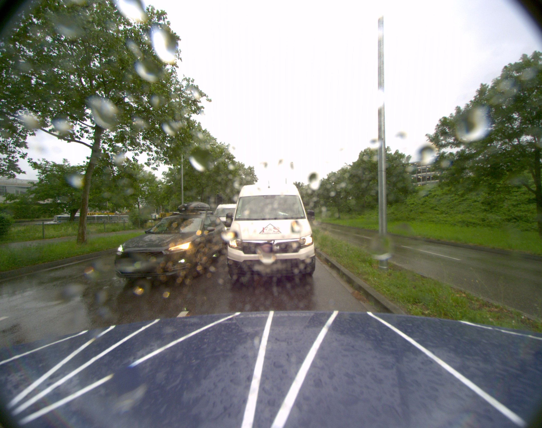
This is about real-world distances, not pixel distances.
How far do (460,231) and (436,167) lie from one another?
221 inches

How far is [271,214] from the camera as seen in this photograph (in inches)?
242

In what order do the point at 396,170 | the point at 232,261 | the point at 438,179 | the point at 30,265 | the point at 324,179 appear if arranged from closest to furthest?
the point at 232,261
the point at 30,265
the point at 438,179
the point at 396,170
the point at 324,179

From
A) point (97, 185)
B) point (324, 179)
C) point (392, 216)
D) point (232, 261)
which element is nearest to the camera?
point (232, 261)

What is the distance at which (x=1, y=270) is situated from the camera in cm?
549

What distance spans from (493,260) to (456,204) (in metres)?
16.7

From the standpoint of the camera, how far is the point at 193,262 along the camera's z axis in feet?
15.1

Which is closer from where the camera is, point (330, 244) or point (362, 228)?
point (330, 244)

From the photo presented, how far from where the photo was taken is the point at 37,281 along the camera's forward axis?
6207mm

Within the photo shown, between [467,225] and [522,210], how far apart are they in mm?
3310

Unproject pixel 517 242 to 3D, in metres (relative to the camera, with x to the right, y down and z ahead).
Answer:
(12.11, 1.28, 9.38)

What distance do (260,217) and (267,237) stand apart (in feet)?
6.59

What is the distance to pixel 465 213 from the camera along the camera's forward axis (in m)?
18.8

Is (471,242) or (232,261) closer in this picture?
(232,261)

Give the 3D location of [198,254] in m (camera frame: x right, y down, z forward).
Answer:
(-1.98, 1.04, 5.13)

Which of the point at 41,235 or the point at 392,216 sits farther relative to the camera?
the point at 392,216

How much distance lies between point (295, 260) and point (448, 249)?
11772mm

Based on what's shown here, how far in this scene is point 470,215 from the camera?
17.9 m

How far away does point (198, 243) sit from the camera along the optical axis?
16.6ft

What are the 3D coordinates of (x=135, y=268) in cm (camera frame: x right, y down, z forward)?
(-290, 112, 405)

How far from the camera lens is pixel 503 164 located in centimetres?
855

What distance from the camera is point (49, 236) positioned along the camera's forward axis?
14.9 meters

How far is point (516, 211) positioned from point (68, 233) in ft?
119
